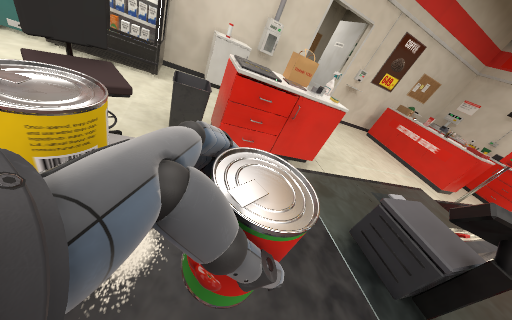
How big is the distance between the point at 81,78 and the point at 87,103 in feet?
0.165

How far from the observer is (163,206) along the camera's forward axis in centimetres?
6.5

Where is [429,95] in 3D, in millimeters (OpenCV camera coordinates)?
(4984, -1853, 5477)

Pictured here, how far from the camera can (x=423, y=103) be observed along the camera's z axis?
5.612m

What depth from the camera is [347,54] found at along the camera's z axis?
432.5 cm

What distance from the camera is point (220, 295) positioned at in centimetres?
14.1

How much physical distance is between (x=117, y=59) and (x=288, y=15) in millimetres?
2885

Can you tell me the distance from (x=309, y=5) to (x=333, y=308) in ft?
14.383

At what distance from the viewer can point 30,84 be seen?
153mm

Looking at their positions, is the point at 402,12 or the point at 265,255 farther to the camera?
the point at 402,12

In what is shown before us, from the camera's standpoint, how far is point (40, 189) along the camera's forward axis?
0.039m

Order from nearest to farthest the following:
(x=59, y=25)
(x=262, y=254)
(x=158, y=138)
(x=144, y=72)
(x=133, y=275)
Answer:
(x=158, y=138), (x=262, y=254), (x=133, y=275), (x=59, y=25), (x=144, y=72)

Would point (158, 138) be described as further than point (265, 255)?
No

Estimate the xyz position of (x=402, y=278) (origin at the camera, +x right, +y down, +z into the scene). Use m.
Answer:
(0.279, 0.225, 0.363)

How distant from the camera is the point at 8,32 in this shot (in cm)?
225.6

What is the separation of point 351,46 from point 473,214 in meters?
5.075

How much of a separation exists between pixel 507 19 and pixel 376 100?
3309 mm

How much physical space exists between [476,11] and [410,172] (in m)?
3.861

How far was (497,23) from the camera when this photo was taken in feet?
14.926

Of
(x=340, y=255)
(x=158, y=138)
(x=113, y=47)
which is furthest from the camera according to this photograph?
(x=113, y=47)

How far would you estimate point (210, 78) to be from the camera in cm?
335.8

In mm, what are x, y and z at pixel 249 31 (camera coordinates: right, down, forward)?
(-117, -2312, 3430)

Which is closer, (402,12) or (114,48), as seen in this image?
(114,48)
